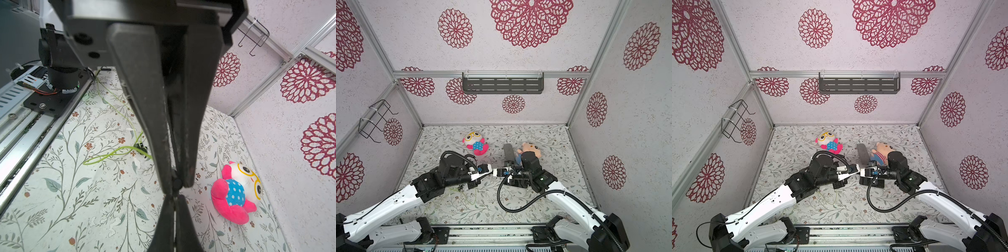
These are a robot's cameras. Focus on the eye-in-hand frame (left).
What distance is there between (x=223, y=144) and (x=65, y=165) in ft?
1.836

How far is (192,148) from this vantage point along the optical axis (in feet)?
0.286

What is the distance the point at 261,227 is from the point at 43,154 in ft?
2.042

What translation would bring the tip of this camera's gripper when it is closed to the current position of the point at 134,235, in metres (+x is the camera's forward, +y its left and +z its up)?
(0.188, 0.070, -0.152)

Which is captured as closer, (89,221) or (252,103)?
(89,221)

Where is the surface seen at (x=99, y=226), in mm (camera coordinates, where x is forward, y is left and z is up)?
(268, 125, -171)

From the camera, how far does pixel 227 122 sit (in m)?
0.760

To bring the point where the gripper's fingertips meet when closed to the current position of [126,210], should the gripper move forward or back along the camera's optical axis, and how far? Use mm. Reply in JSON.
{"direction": "forward", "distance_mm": 207}

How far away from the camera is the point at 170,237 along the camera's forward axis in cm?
6.3

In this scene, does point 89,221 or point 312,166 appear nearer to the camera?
point 89,221

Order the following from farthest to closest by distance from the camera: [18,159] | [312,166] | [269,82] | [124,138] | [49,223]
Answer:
[269,82]
[312,166]
[124,138]
[18,159]
[49,223]

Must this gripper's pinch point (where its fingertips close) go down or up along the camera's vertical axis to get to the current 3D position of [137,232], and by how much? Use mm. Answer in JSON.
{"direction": "down", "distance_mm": 149}

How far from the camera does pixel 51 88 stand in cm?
37.1

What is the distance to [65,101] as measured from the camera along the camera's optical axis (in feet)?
1.226

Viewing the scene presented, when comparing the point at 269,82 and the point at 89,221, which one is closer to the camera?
the point at 89,221

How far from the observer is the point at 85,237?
25.3 centimetres

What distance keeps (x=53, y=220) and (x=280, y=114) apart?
32.65 inches

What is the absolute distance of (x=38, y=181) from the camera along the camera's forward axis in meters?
0.269

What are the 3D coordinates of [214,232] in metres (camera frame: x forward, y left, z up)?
(0.361, -0.121, -0.256)

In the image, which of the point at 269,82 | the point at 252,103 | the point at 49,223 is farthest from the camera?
the point at 252,103

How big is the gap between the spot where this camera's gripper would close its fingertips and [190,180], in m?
0.018

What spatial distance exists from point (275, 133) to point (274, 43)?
367mm

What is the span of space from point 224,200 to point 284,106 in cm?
52.8

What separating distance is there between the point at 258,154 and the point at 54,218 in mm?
749

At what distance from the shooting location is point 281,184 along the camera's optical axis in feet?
1.776

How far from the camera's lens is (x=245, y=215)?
0.342 m

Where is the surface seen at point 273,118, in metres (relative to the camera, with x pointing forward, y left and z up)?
(0.644, -0.507, 0.036)
